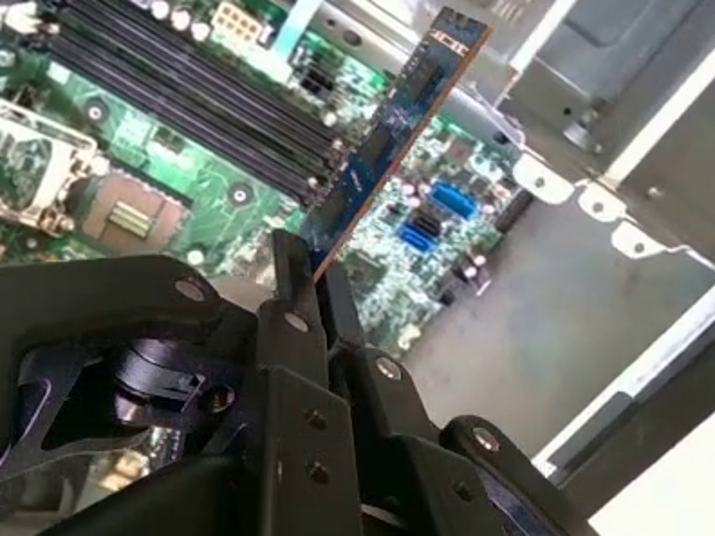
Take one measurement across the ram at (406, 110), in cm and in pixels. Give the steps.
True size ≈ 5.4 cm
Opposite edges: (317, 249), (467, 17)
Size in the image = √((467 − 317)² + (249 − 17)²) = 276 px
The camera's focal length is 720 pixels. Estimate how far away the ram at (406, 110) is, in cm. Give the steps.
Depth = focal length × true size / size in the image = 720 × 5.4 / 276 = 14.1 cm
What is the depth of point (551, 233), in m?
0.317
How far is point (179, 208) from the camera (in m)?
0.339
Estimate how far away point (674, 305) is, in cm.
23.5
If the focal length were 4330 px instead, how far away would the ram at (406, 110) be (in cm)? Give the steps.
Depth = focal length × true size / size in the image = 4330 × 5.4 / 276 = 84.7 cm
